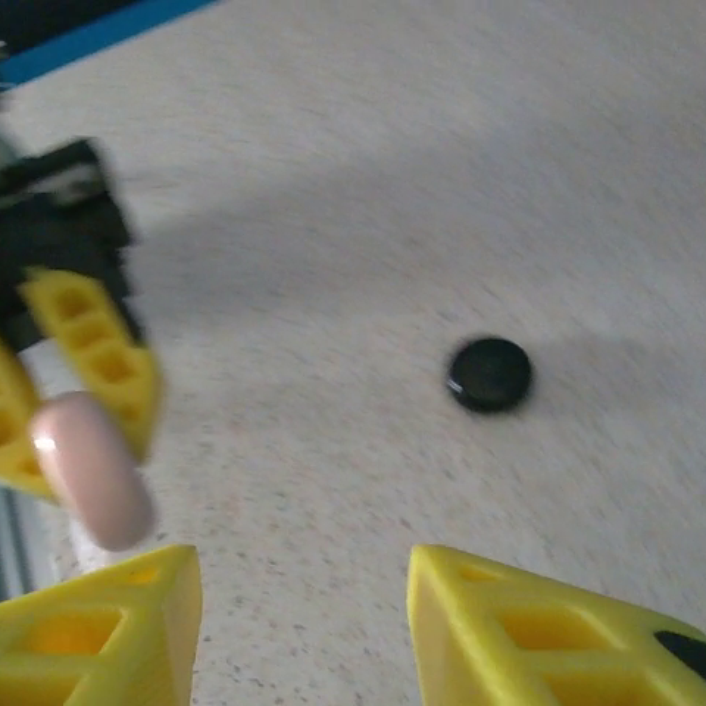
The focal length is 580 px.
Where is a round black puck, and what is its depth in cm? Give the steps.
Location: (490, 371)
Opposite edges: (447, 375), (531, 375)
Span in pixels = 531 − 447 = 84 px
Physical span ≈ 4.6 cm
Depth = focal length × physical span ÷ span in pixels = 580 × 4.6 ÷ 84 = 31.8 cm
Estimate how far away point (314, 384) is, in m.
0.363
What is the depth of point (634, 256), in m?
0.374
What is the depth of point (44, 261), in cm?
17.3
